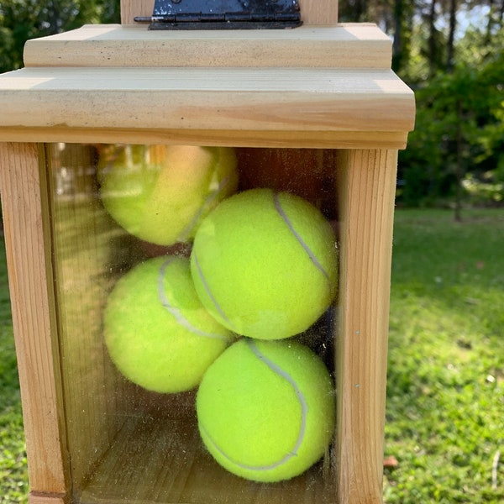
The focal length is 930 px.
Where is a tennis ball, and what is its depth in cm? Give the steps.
Pixel: (265, 263)
Opposite edges: (236, 194), (295, 333)
Size in pixels = √((295 − 236)² + (333 − 194)²) = 151 px
True size ≈ 6.7 cm
Depth = focal length × true size ÷ size in pixels = 930 × 6.7 ÷ 151 = 41.3 cm
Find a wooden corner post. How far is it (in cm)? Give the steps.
Pixel: (363, 318)
Opposite edges: (358, 502), (368, 149)
Size in pixels = √((368 − 358)² + (502 − 149)²) = 353 px
True size ≈ 15.0 cm
Depth = focal length × true size ÷ size in pixels = 930 × 15.0 ÷ 353 = 39.5 cm
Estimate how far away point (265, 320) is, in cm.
41.2
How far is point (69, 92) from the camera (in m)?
0.370
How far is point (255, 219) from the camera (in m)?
0.413
